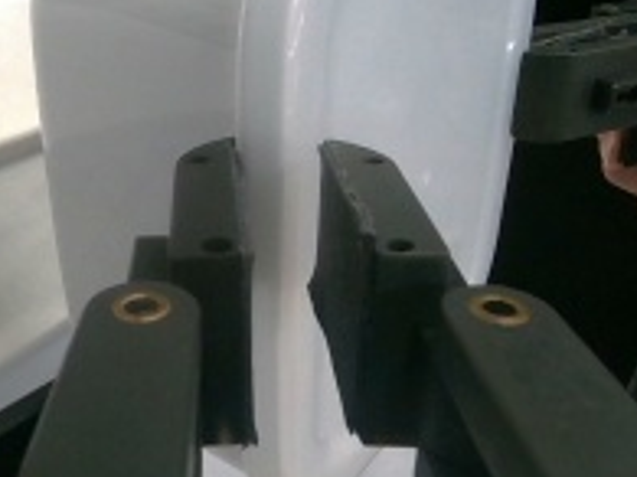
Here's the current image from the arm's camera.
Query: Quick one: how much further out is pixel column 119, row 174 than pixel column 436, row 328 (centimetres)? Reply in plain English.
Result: Approximately 8.3 cm.
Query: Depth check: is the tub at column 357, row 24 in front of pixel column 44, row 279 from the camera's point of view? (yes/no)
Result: Yes.
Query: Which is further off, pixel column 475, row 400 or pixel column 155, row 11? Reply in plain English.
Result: That's pixel column 155, row 11.
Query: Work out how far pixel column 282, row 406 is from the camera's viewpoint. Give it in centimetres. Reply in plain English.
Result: Close to 14.2 cm.
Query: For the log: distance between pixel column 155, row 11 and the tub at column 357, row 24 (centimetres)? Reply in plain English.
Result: They're about 4.3 cm apart.
